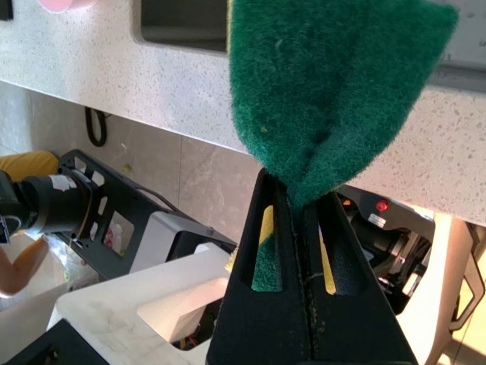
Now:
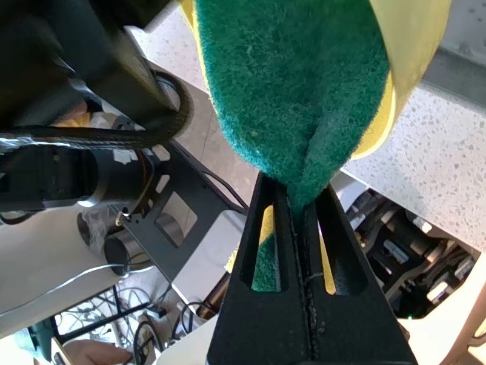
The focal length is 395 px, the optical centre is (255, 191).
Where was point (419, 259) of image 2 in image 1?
[384, 254]
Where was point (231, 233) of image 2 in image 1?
[165, 235]
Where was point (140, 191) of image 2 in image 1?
[83, 216]
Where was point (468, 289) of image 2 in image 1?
[432, 275]
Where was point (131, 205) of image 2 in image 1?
[76, 230]
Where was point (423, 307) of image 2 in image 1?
[397, 301]
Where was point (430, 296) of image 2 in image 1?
[405, 289]
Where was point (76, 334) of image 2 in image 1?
out of view
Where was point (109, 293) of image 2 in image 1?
out of view
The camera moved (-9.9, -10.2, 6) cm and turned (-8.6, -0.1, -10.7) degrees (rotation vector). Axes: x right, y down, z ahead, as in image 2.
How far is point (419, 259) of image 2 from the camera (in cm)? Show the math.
In image 1: (384, 254)
Lens distortion: small
With the camera's turn undone = (384, 254) rotated by (8.6, 0.1, 10.7) degrees = (374, 217)
Parallax in x = 374 - 419 = -45 px
Pixels from centre = 374 - 255 = 119 px
Depth = (focal length * move right - pixels from centre * move ahead) / parallax = (395 * (-9.9) - 119 * 6) / (-45) = (-3910.5 - 714) / (-45) = -4624.5 / (-45) = 102.8 cm
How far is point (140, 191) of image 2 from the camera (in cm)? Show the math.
In image 1: (83, 216)
Lens distortion: small
With the camera's turn undone = (83, 216) rotated by (8.6, 0.1, 10.7) degrees = (86, 124)
Parallax in y = 124 - 191 = -67 px
Pixels from centre = 124 - 191 = -67 px
Depth = (focal length * move down - pixels from centre * move ahead) / parallax = (395 * (-10.2) - (-67) * 6) / (-67) = (-4029 - (-402)) / (-67) = -3627 / (-67) = 54.1 cm
